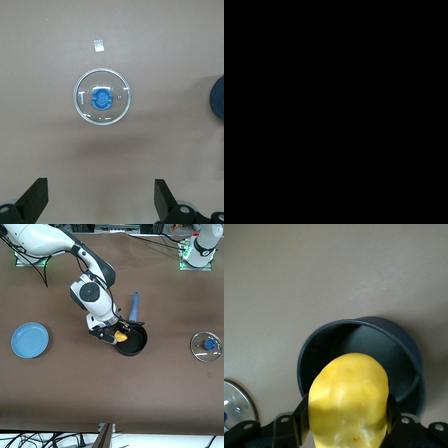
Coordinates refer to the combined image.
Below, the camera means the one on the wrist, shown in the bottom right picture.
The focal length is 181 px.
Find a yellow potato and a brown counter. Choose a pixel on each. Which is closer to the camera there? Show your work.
Yellow potato: at (349, 403), depth: about 12.4 cm
Brown counter: at (362, 266), depth: about 28.4 cm
Depths: 12.4 < 28.4
Answer: yellow potato
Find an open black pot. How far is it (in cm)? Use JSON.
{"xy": [353, 347], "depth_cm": 30.5}
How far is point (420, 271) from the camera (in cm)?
25.4
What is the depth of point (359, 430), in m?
0.125
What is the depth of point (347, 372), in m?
0.134
